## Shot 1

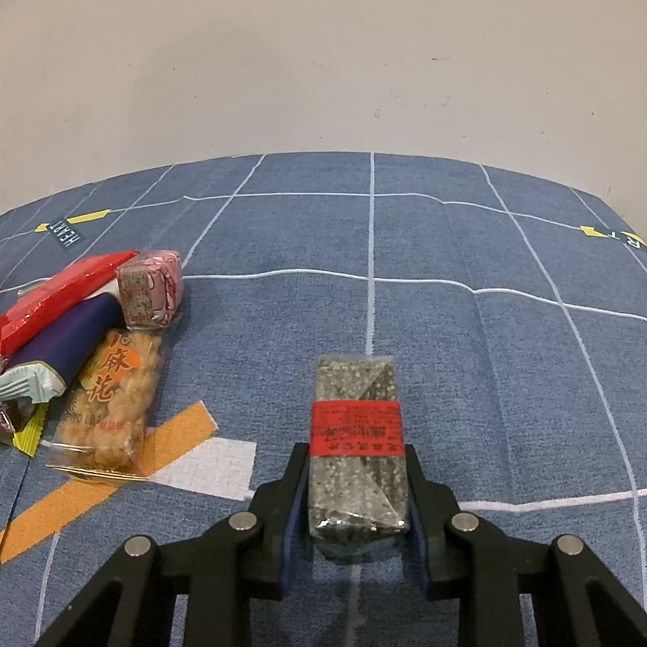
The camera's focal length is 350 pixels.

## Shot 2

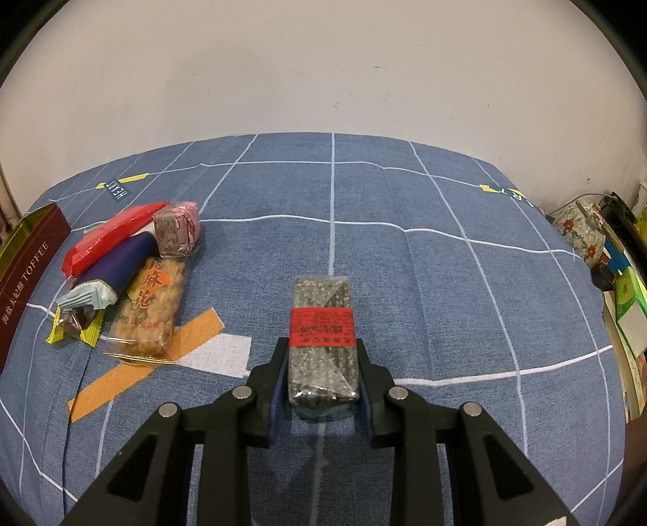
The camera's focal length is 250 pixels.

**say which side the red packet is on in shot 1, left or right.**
Left

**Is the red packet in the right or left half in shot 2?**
Left

